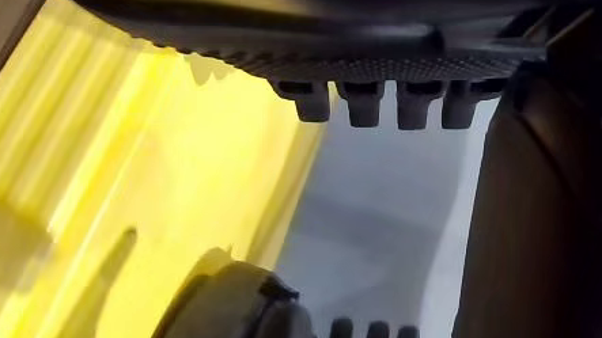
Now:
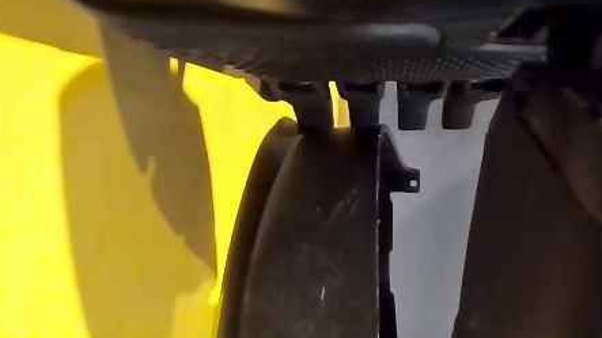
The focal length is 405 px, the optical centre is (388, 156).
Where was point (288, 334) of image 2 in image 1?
[196, 327]
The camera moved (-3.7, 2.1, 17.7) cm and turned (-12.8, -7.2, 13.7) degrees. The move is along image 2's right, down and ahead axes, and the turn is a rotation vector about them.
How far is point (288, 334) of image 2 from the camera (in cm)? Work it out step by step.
Same point in image 1: (196, 327)
Lens distortion: small
Without the rotation = (196, 327) rotated by (12.8, 7.2, -13.7) degrees = (296, 253)
Disparity in y = 253 - 334 = -81 px
Pixels from centre = 253 - 156 = 97 px
Depth = (focal length × move down - pixels from centre × move ahead) / disparity = (405 × 2.1 - 97 × 17.7) / (-81) = (850.5 - 1716.9) / (-81) = -866.4 / (-81) = 10.7 cm
